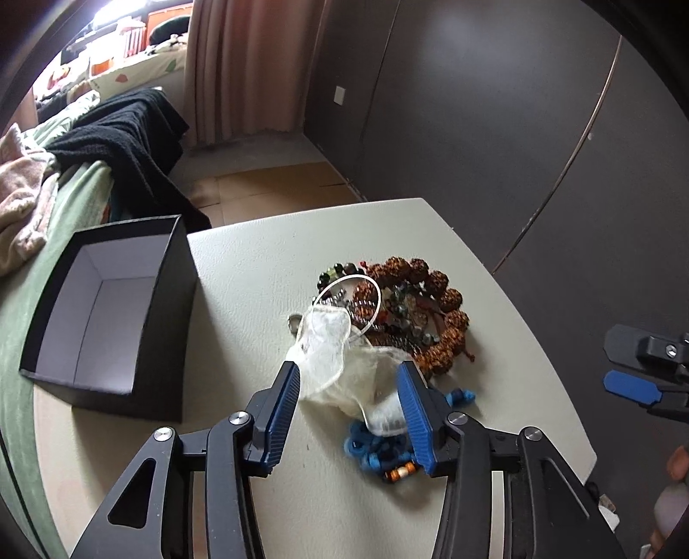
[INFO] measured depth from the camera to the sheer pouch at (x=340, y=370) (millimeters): 129
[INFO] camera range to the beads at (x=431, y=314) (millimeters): 190
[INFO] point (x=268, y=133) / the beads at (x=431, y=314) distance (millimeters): 1560
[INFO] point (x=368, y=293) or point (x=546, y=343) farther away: point (x=546, y=343)
